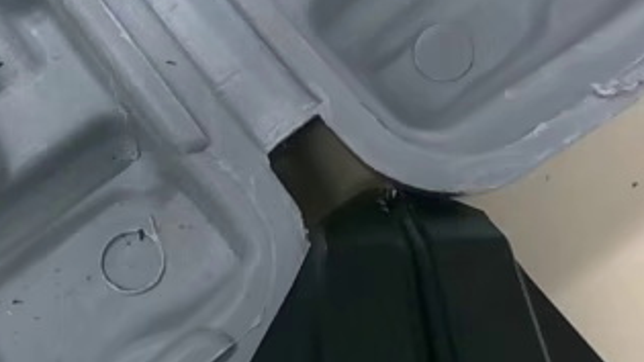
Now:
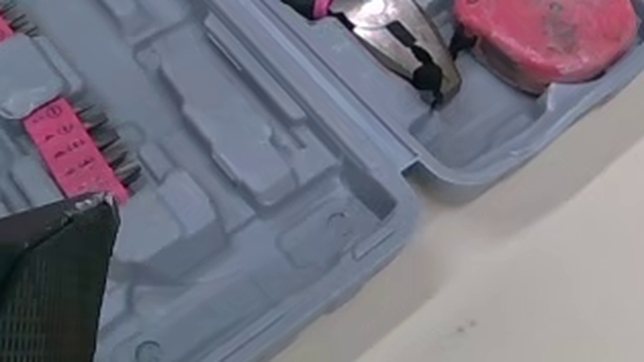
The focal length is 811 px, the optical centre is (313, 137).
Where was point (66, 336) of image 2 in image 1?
on the gripper
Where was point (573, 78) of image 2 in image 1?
out of view
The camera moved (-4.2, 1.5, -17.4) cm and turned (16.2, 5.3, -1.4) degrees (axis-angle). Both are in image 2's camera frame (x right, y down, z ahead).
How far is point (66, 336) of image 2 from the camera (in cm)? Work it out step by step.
Match in image 1: it moves with the camera, so can't triangulate
Depth ~ 8.3 cm
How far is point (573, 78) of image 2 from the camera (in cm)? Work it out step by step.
Match in image 1: out of view, so can't triangulate
Depth ~ 28.2 cm
